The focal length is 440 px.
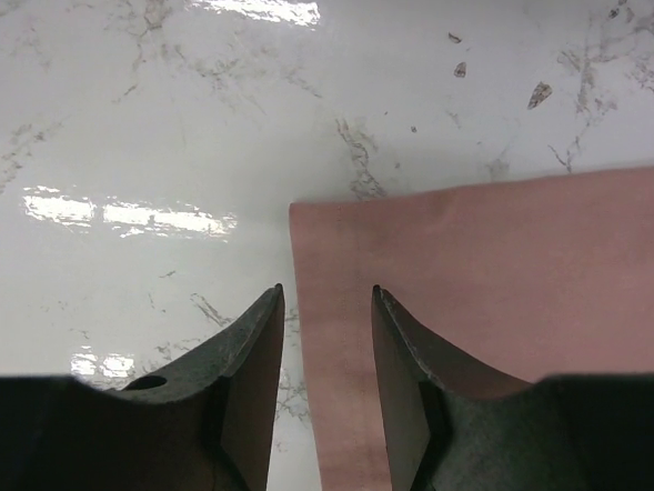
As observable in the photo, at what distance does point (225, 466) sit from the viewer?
71mm

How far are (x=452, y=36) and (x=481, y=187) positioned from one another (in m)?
0.059

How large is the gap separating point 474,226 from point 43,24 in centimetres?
17.5

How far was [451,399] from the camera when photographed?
59 millimetres

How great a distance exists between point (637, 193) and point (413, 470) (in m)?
0.168

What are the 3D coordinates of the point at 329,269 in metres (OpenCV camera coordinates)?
(0.001, 0.010, 0.180)

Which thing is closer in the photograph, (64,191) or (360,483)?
(64,191)

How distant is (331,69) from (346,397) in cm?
14.1

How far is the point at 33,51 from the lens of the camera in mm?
149

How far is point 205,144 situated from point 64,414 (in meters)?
0.140

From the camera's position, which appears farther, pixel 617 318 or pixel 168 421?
pixel 617 318

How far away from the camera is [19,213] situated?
166mm

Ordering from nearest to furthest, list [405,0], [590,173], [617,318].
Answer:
[405,0], [590,173], [617,318]

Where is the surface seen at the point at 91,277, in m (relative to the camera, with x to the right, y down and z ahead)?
(-0.095, 0.013, 0.176)

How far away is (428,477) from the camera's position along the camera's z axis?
68mm

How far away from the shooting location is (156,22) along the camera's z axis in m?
0.149

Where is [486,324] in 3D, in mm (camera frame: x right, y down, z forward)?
(71, 35, 192)

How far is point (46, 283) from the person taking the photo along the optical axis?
0.175 meters

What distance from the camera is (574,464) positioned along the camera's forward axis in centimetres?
3.3

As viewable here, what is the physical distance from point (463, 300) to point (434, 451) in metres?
0.133

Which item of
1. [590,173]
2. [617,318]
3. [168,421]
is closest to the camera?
[168,421]

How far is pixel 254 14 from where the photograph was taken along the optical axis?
5.92 inches

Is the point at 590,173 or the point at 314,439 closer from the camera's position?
the point at 590,173
